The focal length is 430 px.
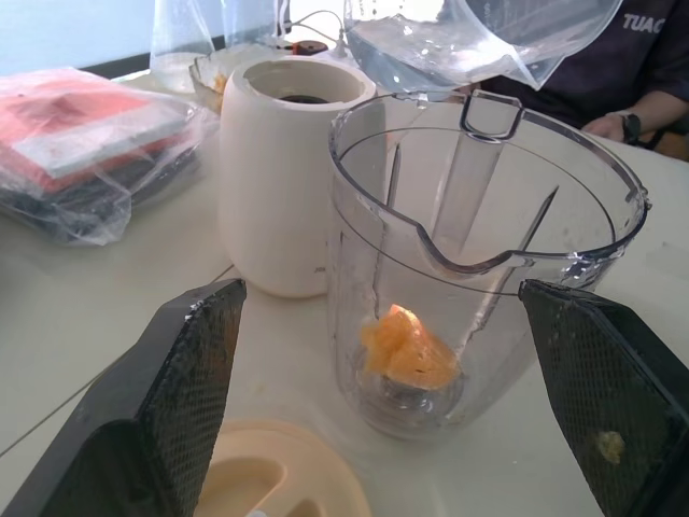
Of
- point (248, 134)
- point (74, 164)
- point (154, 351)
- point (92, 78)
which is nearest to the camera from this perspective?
point (154, 351)

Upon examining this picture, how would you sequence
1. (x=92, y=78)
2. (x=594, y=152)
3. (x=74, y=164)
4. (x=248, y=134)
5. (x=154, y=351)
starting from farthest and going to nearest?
1. (x=92, y=78)
2. (x=74, y=164)
3. (x=248, y=134)
4. (x=594, y=152)
5. (x=154, y=351)

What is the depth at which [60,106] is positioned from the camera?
1.294ft

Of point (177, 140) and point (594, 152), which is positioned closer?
point (594, 152)

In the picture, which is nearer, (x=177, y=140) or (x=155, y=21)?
(x=177, y=140)

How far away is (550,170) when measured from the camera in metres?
0.208

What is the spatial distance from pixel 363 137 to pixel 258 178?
96 millimetres

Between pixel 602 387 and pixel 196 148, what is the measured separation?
40.8 centimetres

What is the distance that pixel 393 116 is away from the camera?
0.217 metres

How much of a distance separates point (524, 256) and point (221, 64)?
22.03 inches

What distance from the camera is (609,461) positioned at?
68 mm

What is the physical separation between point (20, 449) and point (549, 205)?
0.314 meters

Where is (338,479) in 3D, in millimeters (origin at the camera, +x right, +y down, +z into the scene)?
(-2, 113, 219)

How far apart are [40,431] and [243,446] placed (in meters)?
0.124

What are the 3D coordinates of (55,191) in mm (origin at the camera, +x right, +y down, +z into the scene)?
(-223, -55, 328)

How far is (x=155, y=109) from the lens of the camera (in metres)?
0.418

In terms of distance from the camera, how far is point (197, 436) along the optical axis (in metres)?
0.070

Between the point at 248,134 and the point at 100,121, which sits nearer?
the point at 248,134

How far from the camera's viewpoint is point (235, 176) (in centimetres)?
28.9

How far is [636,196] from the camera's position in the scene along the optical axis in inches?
6.24

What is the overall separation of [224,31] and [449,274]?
697mm

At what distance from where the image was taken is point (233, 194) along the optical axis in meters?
0.298

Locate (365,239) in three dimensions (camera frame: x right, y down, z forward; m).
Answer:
(0.008, -0.008, 0.152)
